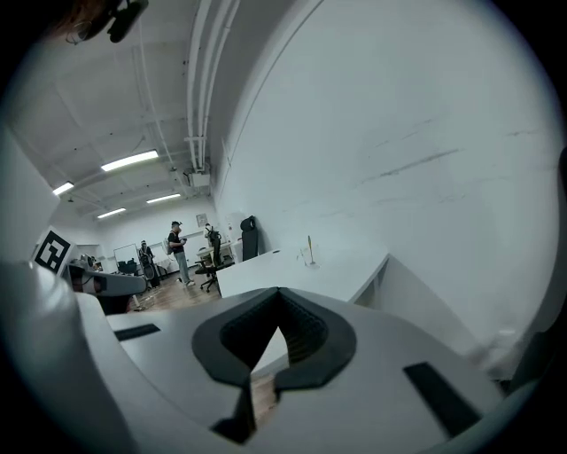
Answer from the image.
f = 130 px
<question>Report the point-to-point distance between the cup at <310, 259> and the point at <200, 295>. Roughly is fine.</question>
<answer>2.9 m or so.</answer>
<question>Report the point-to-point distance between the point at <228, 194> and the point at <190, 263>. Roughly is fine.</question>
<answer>4.3 m or so.</answer>
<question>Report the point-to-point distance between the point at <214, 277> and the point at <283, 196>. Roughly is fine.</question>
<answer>2.8 m or so.</answer>
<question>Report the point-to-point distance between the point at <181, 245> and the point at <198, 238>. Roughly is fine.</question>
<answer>2.1 m or so.</answer>
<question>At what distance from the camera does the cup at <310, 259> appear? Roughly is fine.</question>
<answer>Around 0.6 m.</answer>
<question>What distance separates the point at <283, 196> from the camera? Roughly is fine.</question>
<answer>It's about 1.0 m away.</answer>
